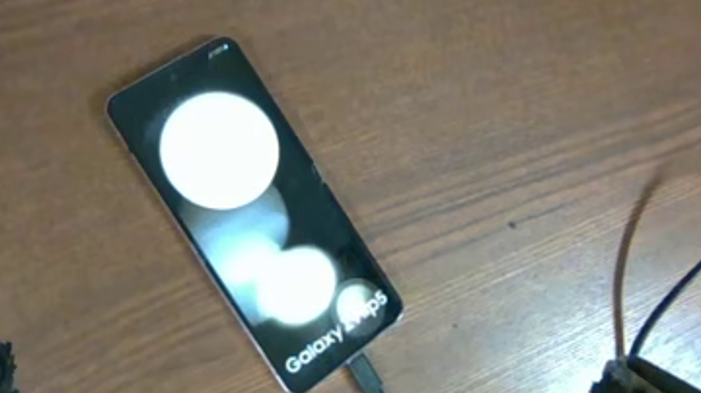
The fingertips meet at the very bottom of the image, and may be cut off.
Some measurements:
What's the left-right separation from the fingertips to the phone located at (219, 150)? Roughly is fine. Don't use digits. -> Left five centimetres
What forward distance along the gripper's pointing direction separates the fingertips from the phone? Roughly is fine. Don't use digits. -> Twenty-one centimetres
